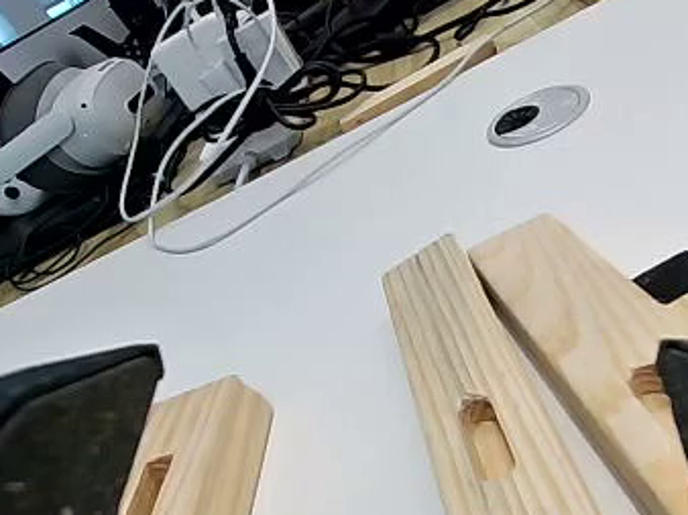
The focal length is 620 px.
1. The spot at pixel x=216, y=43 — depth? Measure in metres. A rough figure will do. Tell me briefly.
From the viewpoint of this photo, the spot at pixel x=216, y=43 is 0.60 m away.
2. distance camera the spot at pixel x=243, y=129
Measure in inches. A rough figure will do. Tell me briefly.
The spot at pixel x=243, y=129 sits 21 in from the camera.
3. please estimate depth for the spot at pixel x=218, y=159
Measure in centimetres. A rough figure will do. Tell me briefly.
The camera is separated from the spot at pixel x=218, y=159 by 53 cm.
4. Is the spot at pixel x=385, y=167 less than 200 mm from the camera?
No.
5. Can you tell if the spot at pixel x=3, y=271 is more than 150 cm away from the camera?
No.
